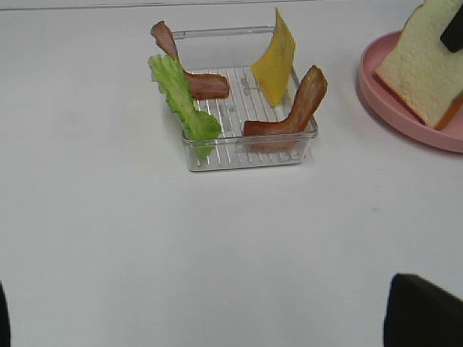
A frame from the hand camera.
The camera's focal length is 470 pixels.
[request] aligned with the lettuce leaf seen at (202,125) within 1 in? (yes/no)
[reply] No.
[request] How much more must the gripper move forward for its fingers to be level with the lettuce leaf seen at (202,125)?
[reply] 38.3 cm.
